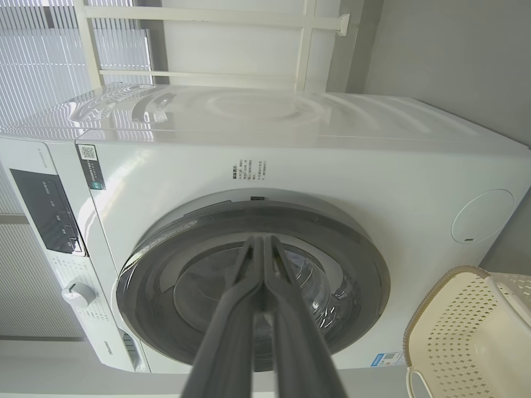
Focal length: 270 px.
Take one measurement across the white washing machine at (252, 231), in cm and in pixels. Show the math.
Physical size ≈ 75.9 cm
Opposite edges: (32, 225), (495, 238)
Size in pixels = sqrt((495 - 32)^2 + (238 - 225)^2) = 463 px
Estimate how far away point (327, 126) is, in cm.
42.8
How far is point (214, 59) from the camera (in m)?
0.990
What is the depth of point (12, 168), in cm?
36.6
